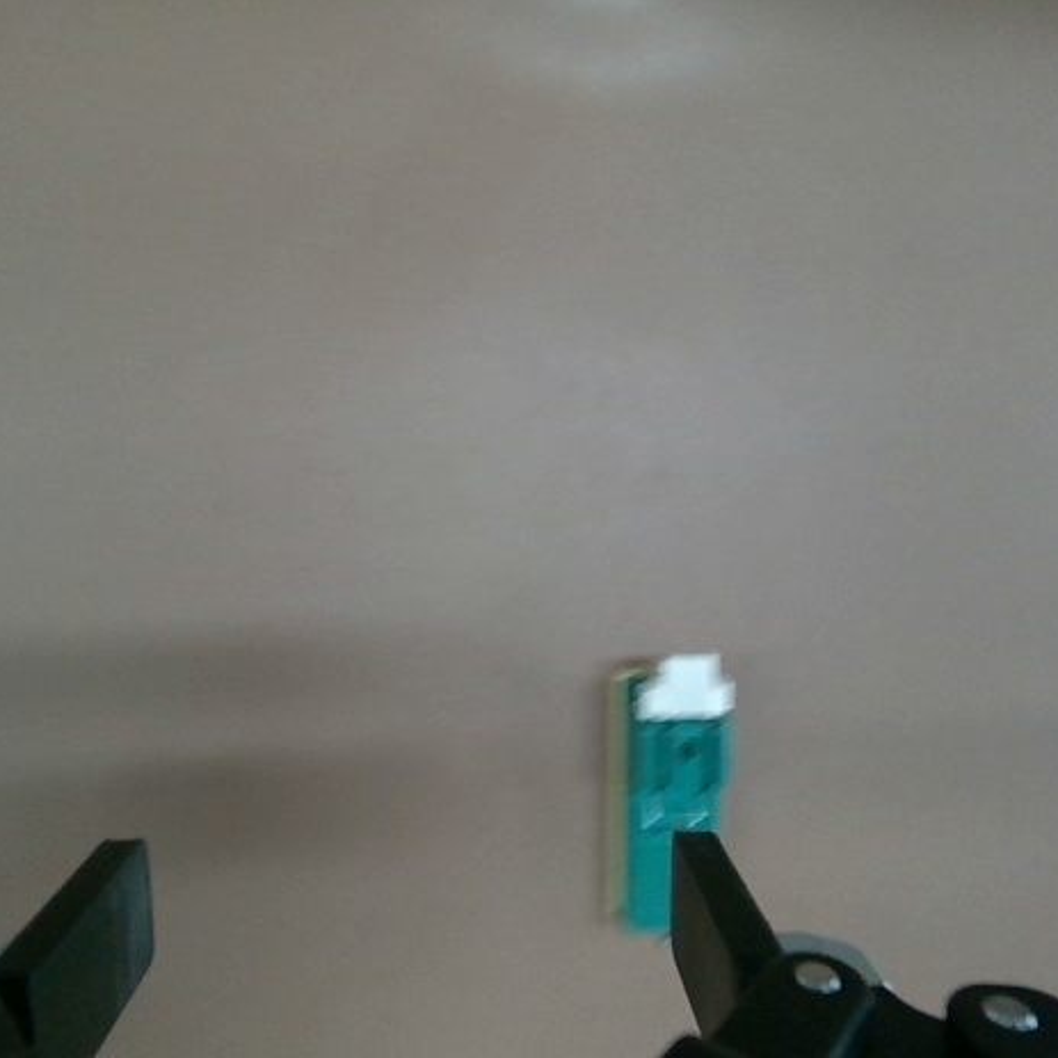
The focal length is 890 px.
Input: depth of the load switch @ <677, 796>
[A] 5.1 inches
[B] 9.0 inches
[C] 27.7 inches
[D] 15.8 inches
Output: [D] 15.8 inches
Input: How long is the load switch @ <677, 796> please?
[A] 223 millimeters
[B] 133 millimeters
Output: [B] 133 millimeters
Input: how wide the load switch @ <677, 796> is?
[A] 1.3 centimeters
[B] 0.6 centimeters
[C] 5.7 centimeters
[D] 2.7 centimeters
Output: [C] 5.7 centimeters
